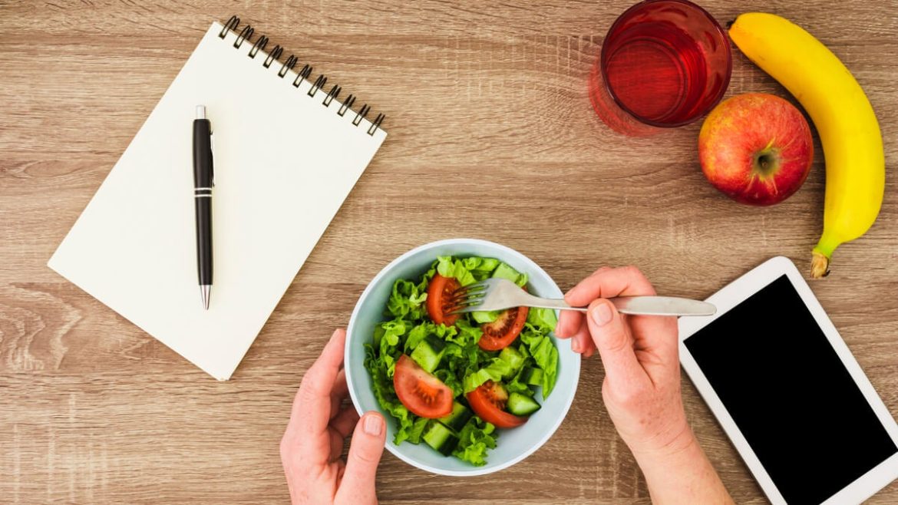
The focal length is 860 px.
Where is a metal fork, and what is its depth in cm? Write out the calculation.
Location: (519, 298)
Opposite edges: (452, 298), (716, 308)
Size in pixels = √((716 - 452)² + (308 - 298)²) = 264 px
Real size ≈ 16.7 cm
Depth = focal length · real size / size in pixels = 860 · 16.7 / 264 = 54.4 cm
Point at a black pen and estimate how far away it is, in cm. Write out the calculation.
Location: (204, 200)
Opposite edges: (200, 105), (206, 308)
Size in pixels = √((206 - 200)² + (308 - 105)²) = 203 px
Real size ≈ 13.9 cm
Depth = focal length · real size / size in pixels = 860 · 13.9 / 203 = 58.9 cm
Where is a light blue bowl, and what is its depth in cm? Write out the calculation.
Location: (506, 437)
Opposite edges: (384, 269), (533, 450)
Size in pixels = √((533 - 384)² + (450 - 269)²) = 234 px
Real size ≈ 15.0 cm
Depth = focal length · real size / size in pixels = 860 · 15.0 / 234 = 55.1 cm
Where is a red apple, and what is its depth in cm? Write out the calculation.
Location: (756, 148)
Opposite edges: (701, 126), (809, 171)
Size in pixels = √((809 - 701)² + (171 - 126)²) = 117 px
Real size ≈ 8.0 cm
Depth = focal length · real size / size in pixels = 860 · 8.0 / 117 = 58.8 cm
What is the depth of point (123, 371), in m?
0.60
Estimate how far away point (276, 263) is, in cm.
60.2
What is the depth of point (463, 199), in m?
0.62
